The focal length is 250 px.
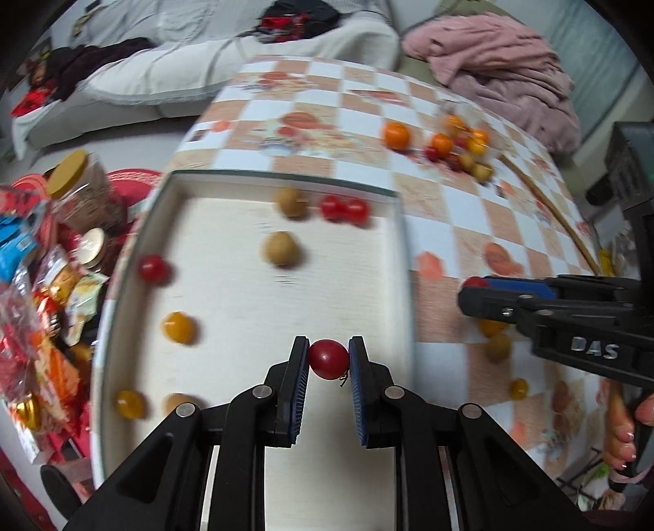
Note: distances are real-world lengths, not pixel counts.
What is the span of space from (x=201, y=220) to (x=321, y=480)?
0.759 feet

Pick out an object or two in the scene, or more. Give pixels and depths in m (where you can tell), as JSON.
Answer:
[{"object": "red cherry tomato", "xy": [328, 358], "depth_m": 0.107}, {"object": "lidded jar", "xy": [70, 176]}, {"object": "white tray", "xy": [393, 229], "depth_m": 0.210}, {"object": "pink blanket", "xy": [499, 61]}]

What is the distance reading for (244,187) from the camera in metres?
0.205

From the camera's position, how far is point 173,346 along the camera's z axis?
0.510 ft

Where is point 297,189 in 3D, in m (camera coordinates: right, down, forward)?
(-0.026, -0.074, 0.200)

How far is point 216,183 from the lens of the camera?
0.652ft

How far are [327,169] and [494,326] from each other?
9.05 inches

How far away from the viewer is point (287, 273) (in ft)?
0.633

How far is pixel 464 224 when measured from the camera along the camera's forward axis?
0.834 feet

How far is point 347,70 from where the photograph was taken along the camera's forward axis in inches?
14.47

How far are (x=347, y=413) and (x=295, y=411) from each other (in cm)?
10.7

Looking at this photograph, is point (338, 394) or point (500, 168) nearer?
point (338, 394)

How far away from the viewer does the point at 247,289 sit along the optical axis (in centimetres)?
18.2

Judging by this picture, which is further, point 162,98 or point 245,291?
point 162,98

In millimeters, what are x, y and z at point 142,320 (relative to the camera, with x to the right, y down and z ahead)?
(-147, 32, 157)

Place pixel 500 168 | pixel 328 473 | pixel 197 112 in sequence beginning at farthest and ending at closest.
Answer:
pixel 197 112 > pixel 500 168 > pixel 328 473

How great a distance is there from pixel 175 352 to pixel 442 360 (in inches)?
8.34

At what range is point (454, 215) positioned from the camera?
0.257 metres
